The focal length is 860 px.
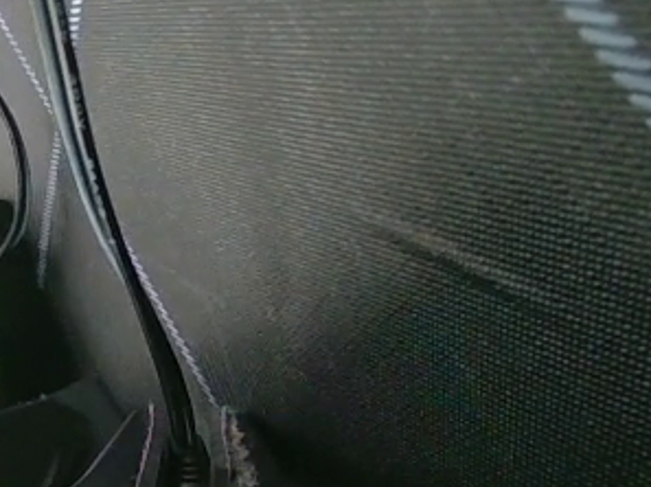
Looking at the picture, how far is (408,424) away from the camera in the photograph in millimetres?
103

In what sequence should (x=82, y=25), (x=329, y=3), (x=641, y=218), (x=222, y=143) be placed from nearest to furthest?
(x=641, y=218)
(x=329, y=3)
(x=222, y=143)
(x=82, y=25)

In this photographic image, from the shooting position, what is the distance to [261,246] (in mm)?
118

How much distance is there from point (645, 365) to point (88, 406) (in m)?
0.172

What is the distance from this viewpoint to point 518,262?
3.17 inches

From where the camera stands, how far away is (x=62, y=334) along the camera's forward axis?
225mm

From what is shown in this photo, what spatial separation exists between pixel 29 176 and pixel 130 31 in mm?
81

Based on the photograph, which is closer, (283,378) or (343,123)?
(343,123)

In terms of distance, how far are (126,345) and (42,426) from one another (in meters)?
0.029

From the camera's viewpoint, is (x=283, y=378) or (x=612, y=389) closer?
(x=612, y=389)

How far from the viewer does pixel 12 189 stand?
21.6 cm

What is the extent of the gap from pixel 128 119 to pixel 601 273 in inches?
3.50

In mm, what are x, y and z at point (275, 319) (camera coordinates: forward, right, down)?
(122, -7, 11)

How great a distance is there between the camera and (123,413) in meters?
0.205

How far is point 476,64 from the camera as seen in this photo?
77 mm

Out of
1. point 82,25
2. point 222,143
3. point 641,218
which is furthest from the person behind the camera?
point 82,25

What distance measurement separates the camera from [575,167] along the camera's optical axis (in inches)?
2.85

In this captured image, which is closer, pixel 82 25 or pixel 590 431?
pixel 590 431

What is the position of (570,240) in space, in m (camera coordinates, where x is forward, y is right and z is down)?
(0.075, 0.020, 0.000)

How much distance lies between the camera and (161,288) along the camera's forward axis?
0.154 metres

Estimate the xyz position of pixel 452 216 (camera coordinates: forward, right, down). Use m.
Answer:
(0.086, 0.012, -0.002)

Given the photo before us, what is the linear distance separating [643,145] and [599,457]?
1.17 inches
